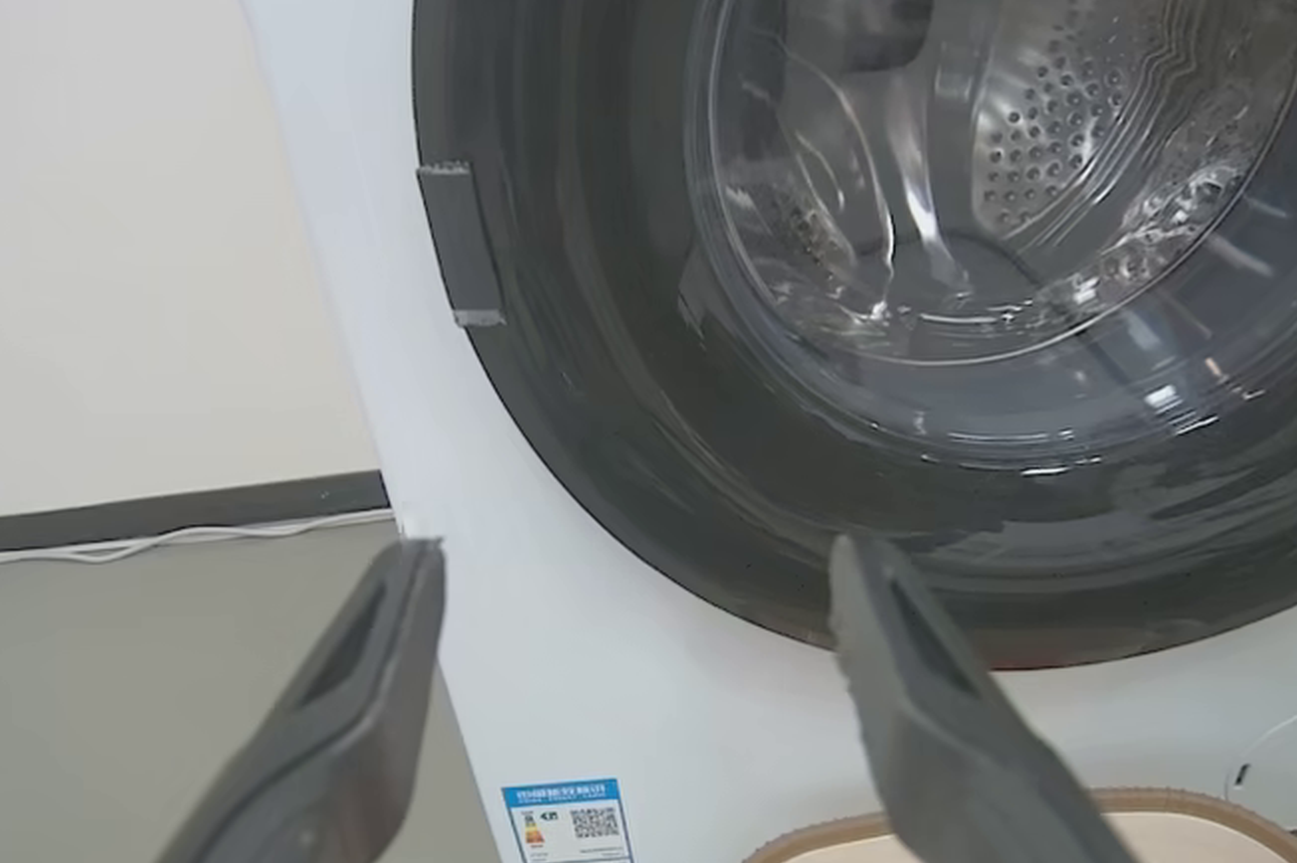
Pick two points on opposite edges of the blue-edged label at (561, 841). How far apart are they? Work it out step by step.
Actual size ≈ 7.1 cm
Edges: (515, 846), (628, 834)
Size in the image = √((628 - 515)² + (846 - 834)²) = 114 px
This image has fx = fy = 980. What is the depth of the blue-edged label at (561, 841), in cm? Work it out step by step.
Depth = focal length · actual size / size in the image = 980 · 7.1 / 114 = 61.0 cm
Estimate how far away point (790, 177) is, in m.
0.410
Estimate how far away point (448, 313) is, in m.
0.425
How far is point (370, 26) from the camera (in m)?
0.366
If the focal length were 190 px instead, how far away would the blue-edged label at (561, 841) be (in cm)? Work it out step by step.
Depth = focal length · actual size / size in the image = 190 · 7.1 / 114 = 11.8 cm
